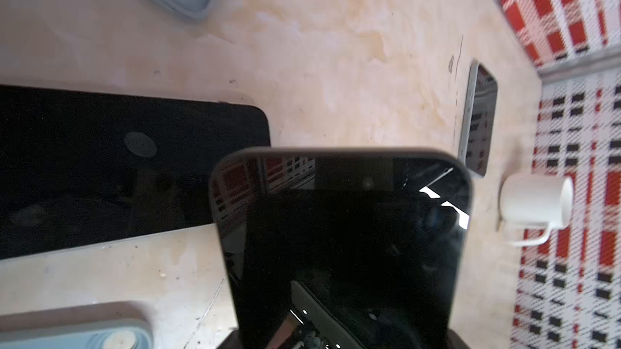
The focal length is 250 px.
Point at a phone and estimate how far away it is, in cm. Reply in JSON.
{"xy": [316, 330], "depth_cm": 8.0}
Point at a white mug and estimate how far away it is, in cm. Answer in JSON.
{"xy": [534, 197], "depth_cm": 40.9}
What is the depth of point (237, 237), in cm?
7.1
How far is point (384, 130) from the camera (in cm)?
25.9
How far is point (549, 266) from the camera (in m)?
0.558
